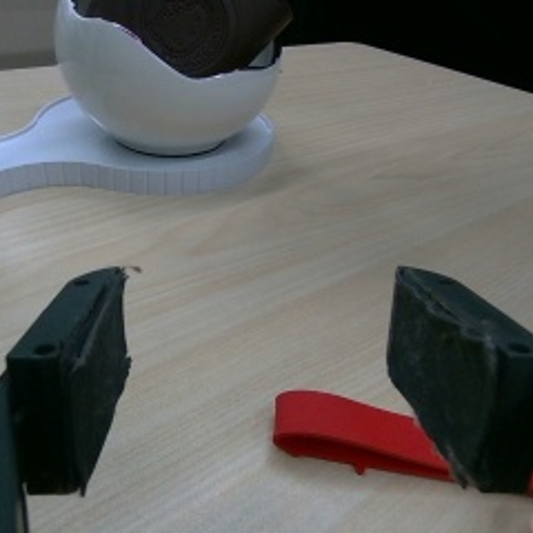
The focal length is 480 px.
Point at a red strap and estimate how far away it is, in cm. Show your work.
Position in the image: (349, 429)
Opposite edges: (355, 470), (373, 406)
Size in the image = √((373 − 355)² + (470 − 406)²) = 66 px
Actual size ≈ 2.1 cm
Depth = focal length × actual size / size in the image = 480 × 2.1 / 66 = 15.3 cm
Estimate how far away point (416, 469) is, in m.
0.149
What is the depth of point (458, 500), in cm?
14.6
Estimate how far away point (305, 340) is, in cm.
19.7
